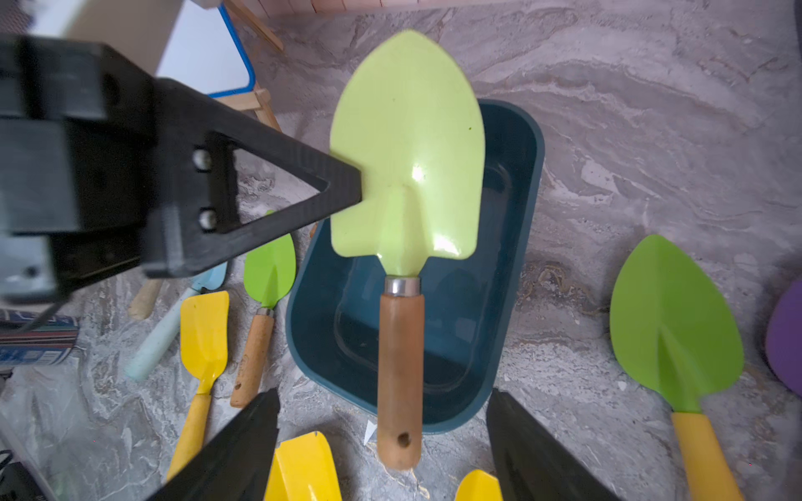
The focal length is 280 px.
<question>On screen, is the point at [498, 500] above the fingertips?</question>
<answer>no</answer>
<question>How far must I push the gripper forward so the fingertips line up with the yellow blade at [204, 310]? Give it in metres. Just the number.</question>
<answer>0.192</answer>
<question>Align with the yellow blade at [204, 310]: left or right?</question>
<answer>left</answer>
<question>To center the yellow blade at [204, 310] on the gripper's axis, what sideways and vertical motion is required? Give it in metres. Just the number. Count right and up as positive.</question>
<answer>-0.207, -0.115</answer>
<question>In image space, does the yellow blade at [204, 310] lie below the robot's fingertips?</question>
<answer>no</answer>
